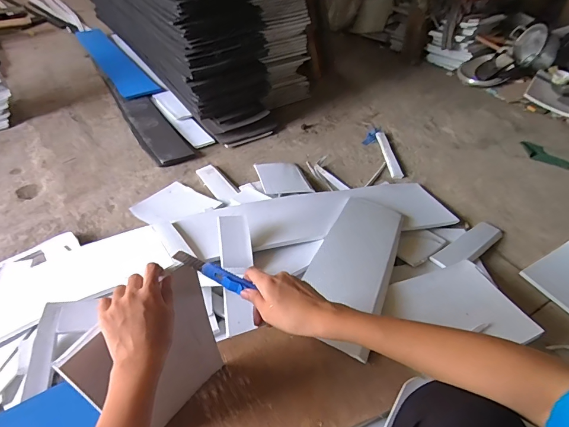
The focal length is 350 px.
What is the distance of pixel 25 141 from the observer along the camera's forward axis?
1.380 m

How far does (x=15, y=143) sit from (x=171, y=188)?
0.723 metres

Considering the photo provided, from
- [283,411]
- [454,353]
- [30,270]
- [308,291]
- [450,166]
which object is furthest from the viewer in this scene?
[450,166]

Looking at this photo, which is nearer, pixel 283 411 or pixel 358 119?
pixel 283 411

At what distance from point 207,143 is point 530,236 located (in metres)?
1.126

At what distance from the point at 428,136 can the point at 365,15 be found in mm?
1209

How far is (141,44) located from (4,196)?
89.7 centimetres

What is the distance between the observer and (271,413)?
1.939 ft

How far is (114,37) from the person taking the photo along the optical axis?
209.7 cm

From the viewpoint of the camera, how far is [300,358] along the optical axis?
25.71 inches

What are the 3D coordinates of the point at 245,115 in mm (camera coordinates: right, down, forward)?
(-145, -364, 1323)

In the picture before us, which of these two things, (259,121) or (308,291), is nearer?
(308,291)

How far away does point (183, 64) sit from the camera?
3.805ft

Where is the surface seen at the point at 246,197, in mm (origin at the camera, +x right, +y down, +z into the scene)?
(-114, -48, 1077)

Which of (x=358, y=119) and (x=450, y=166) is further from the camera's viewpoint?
(x=358, y=119)

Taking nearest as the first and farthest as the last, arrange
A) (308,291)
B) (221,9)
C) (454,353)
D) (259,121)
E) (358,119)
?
(454,353) → (308,291) → (221,9) → (259,121) → (358,119)

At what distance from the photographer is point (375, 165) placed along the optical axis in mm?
1243

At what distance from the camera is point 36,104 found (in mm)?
1578

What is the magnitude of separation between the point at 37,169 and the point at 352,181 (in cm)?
109.6

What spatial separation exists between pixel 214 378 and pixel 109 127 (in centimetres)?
117.3

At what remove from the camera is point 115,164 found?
4.119ft

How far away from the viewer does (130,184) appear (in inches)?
46.17

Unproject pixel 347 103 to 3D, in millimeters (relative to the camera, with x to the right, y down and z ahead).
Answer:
(281, -494, 1596)
